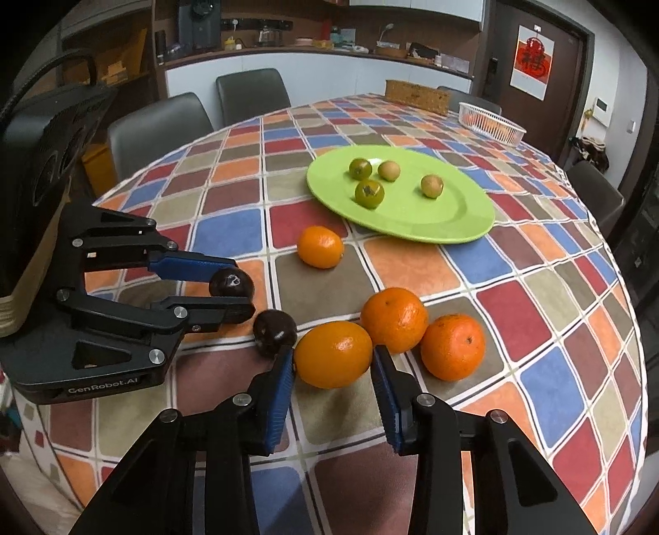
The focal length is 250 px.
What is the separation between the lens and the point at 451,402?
13.1 centimetres

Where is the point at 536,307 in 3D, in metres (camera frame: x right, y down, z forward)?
(0.189, 0.022, 0.180)

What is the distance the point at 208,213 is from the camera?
9.53 inches

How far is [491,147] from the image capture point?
1.701ft

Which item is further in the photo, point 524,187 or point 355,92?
point 355,92

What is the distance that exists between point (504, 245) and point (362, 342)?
22.4cm

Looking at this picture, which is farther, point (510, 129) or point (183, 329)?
point (510, 129)

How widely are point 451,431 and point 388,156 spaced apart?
13.69 inches

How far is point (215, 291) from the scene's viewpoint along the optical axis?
137mm

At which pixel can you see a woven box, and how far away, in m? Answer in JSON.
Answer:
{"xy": [417, 97], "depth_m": 0.727}

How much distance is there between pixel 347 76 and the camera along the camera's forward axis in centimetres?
143.0

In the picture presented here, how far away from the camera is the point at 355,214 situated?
216 mm

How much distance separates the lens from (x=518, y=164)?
46.7 cm

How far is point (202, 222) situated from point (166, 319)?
17.2 centimetres

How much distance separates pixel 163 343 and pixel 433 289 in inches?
7.12

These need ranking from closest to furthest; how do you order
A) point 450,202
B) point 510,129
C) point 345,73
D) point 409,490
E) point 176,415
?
point 176,415 < point 409,490 < point 450,202 < point 510,129 < point 345,73

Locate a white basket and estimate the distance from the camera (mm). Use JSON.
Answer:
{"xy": [492, 124], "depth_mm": 580}

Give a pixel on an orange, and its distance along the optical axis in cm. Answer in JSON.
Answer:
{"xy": [333, 355], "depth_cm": 10.9}

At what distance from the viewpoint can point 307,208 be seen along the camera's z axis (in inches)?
9.82

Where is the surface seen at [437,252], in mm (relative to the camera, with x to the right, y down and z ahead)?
(95, -29, 216)
